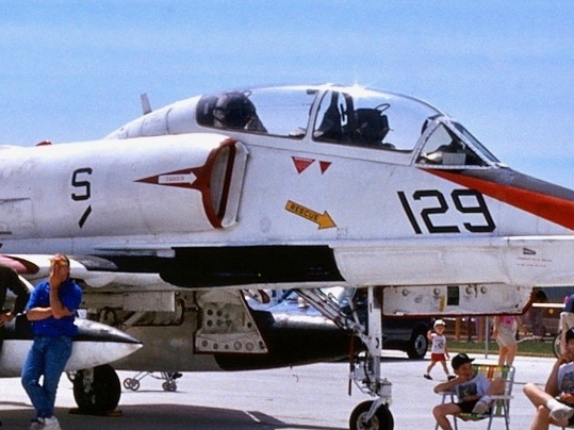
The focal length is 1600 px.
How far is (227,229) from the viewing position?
1502 cm

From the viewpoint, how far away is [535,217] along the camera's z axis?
13.5m

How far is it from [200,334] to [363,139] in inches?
128

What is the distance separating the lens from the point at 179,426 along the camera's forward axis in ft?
51.2

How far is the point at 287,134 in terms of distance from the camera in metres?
14.8

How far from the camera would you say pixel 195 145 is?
49.5ft

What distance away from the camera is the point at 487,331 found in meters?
25.9

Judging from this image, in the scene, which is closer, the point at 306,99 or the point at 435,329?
the point at 306,99

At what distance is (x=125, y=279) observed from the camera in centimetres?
1535

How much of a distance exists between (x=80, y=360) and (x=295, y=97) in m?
3.12

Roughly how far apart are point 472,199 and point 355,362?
1957 millimetres

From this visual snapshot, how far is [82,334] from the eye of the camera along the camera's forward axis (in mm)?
14257

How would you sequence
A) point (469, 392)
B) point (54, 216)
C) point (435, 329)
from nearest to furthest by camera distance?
point (469, 392), point (54, 216), point (435, 329)

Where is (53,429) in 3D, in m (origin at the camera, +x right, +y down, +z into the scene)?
(-1.95, 1.80, 13.33)

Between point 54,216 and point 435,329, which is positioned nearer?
point 54,216

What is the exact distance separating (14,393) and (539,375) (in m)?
9.82

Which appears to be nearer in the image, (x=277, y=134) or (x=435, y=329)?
(x=277, y=134)

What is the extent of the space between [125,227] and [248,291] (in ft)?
4.47

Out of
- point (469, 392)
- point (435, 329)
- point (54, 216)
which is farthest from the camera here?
point (435, 329)

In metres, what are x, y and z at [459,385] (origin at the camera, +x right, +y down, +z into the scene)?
(1.44, 1.43, 13.54)

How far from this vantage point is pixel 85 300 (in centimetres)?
1630

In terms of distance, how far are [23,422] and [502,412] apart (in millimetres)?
4732

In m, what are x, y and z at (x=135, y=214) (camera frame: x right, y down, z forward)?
(-1.46, -0.01, 15.46)
